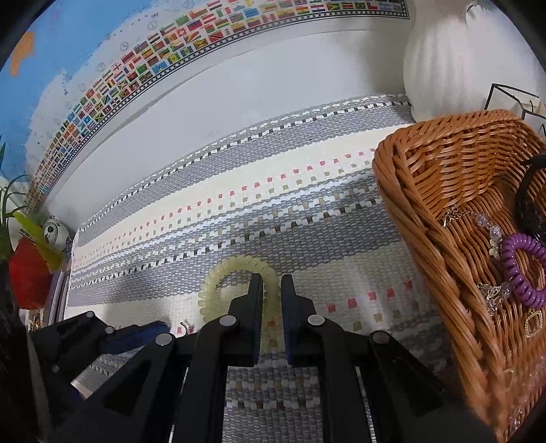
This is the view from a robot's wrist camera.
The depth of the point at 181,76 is 17.9 centimetres.
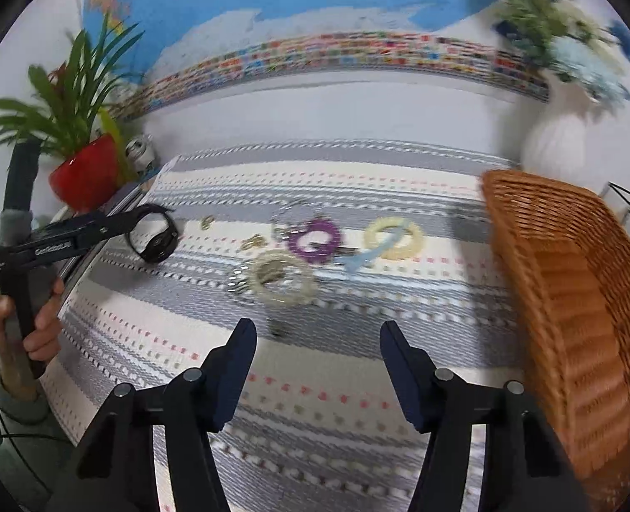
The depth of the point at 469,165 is 29.9 centimetres.
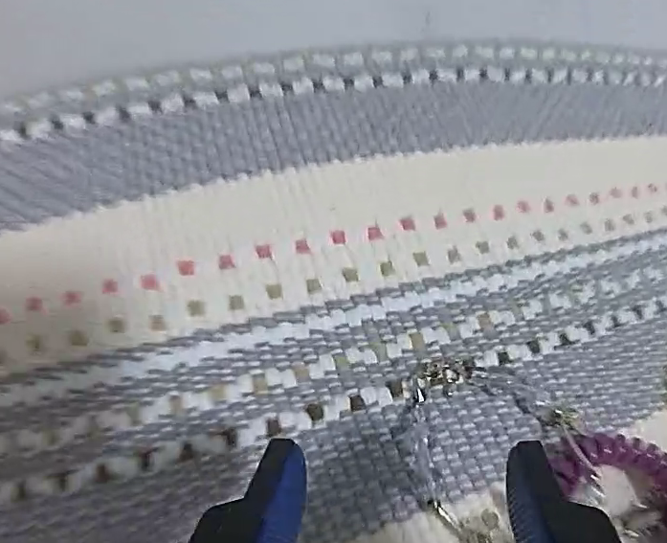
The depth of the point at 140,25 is 20.8 centimetres.
